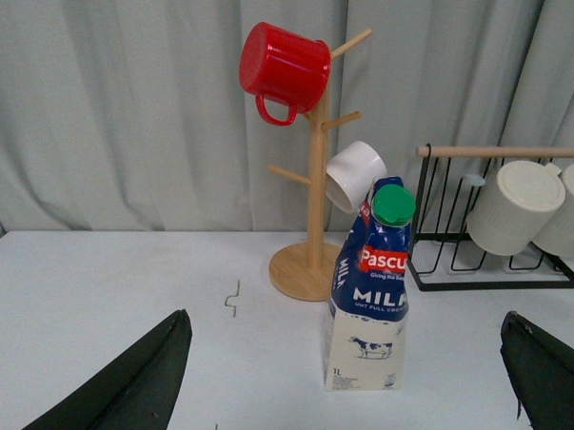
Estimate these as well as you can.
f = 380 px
* **remaining stroke from the gripper tips to the milk (inches):** 6.4
* **the milk left-right offset from the jaws (inches; use signs: + is left):** -1.8
